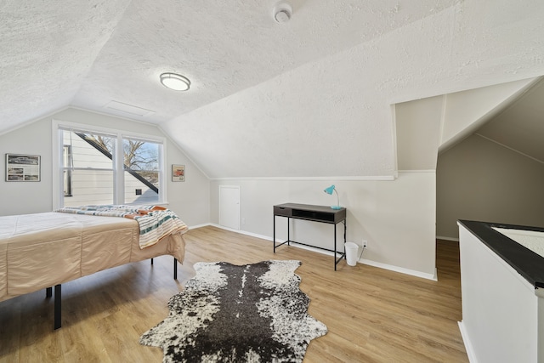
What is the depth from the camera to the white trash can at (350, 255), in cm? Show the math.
Edges: (351, 241), (351, 266)
Actual size across the line of sight ≈ 36.4 cm
Size in pixels = 266 − 241 = 25 px
Focal length ≈ 190 px
Distance = focal length × actual size / size in pixels = 190 × 36.4 / 25 = 276.6 cm
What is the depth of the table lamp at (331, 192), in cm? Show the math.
Edges: (328, 186), (339, 209)
Actual size across the line of sight ≈ 39.7 cm
Size in pixels = √((339 − 328)² + (209 − 186)²) = 25 px
Distance = focal length × actual size / size in pixels = 190 × 39.7 / 25 = 301.7 cm
